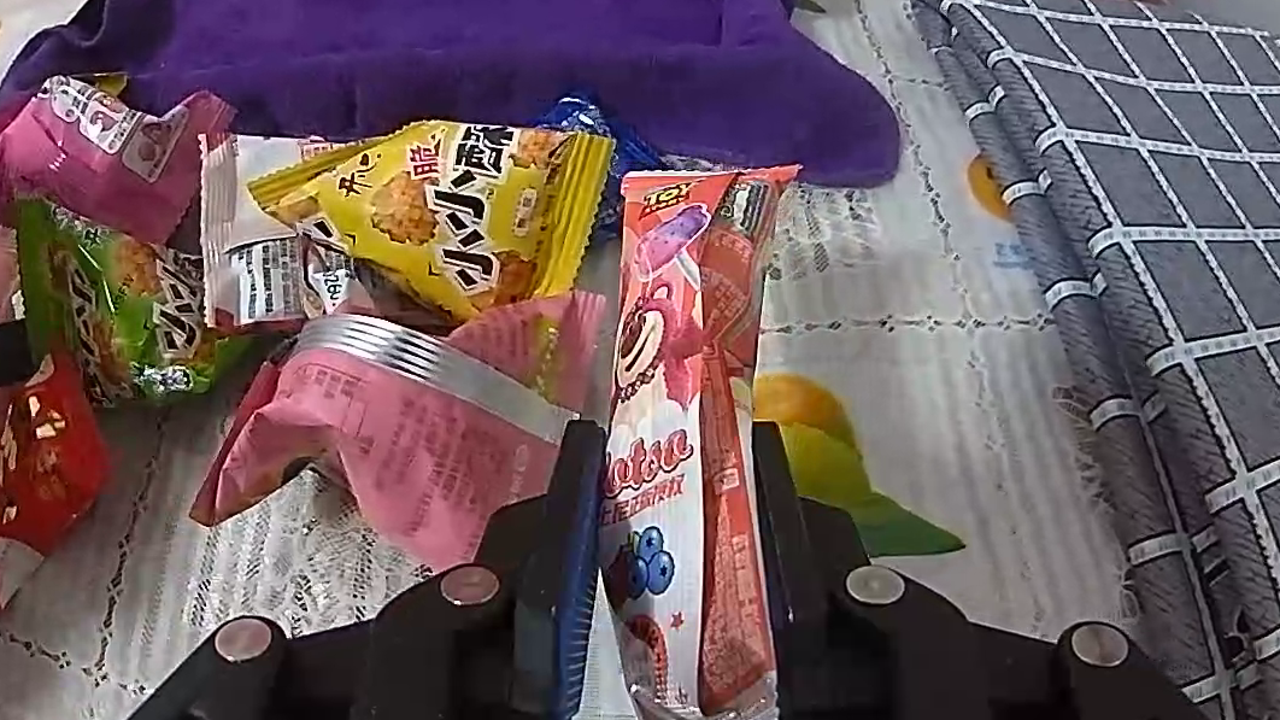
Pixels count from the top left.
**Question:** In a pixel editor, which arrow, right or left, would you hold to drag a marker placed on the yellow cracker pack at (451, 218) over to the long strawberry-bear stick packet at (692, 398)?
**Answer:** Right

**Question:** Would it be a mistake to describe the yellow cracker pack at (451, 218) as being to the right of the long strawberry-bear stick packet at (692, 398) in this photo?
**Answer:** Yes

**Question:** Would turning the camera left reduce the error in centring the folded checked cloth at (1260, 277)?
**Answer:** No

